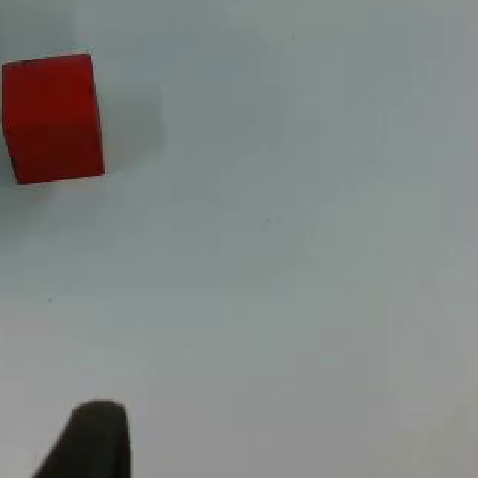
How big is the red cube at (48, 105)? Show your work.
Actual size ≈ 6.5 cm
Edges: (43, 60), (57, 179)
Size in the image = √((57 − 43)² + (179 − 60)²) = 120 px
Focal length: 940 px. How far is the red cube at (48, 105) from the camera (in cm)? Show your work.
Distance from the camera = focal length × actual size ÷ size in the image = 940 × 6.5 ÷ 120 = 50.9 cm
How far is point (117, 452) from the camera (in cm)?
10.0
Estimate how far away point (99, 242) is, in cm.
49.0
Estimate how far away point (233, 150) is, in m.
0.526
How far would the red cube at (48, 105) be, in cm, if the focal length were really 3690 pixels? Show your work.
Distance from the camera = focal length × actual size ÷ size in the image = 3690 × 6.5 ÷ 120 = 199.9 cm
